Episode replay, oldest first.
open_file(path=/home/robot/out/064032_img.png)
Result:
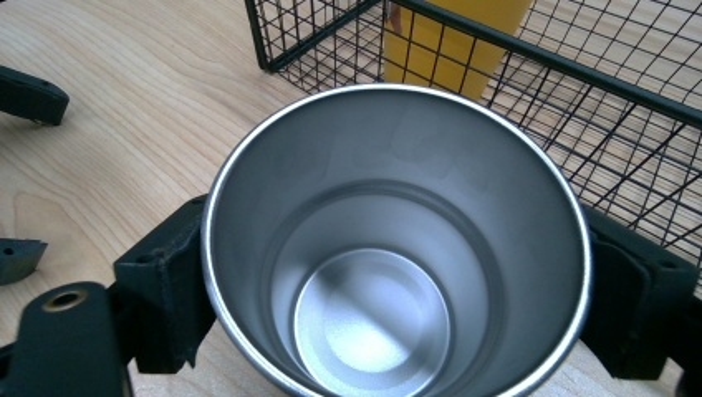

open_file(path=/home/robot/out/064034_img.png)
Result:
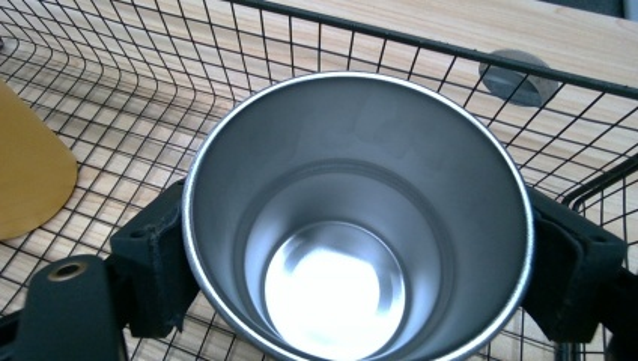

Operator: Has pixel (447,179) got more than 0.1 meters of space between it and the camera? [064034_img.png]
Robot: no
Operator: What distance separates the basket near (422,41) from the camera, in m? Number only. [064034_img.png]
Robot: 0.120
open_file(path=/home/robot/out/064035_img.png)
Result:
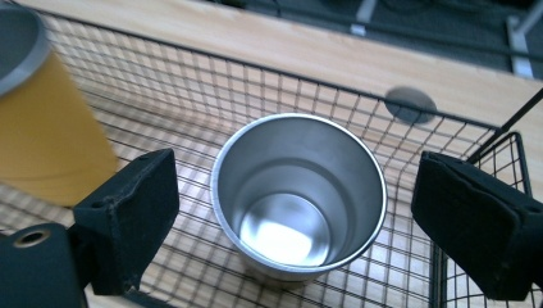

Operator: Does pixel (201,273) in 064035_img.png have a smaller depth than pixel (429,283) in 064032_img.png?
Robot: no
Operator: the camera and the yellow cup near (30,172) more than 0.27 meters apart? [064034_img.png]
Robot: no
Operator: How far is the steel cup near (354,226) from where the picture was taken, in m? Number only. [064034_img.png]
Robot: 0.115
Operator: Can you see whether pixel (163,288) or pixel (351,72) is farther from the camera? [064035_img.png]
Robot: pixel (351,72)
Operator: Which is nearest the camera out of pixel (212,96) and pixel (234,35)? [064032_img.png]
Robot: pixel (212,96)
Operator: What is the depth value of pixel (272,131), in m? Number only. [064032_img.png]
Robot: 0.077
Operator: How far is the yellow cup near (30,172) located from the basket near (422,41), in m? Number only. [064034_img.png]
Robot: 0.170
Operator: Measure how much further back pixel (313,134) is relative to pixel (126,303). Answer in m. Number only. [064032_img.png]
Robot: 0.024
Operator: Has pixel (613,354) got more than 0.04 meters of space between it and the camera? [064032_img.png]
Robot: yes
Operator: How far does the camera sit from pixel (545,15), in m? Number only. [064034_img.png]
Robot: 0.238
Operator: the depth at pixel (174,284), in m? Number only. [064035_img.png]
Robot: 0.179
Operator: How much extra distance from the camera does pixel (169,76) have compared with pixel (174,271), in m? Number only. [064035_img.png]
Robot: 0.099
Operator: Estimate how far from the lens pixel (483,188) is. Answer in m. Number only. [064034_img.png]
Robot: 0.078
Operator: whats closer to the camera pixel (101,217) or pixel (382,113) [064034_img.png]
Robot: pixel (382,113)
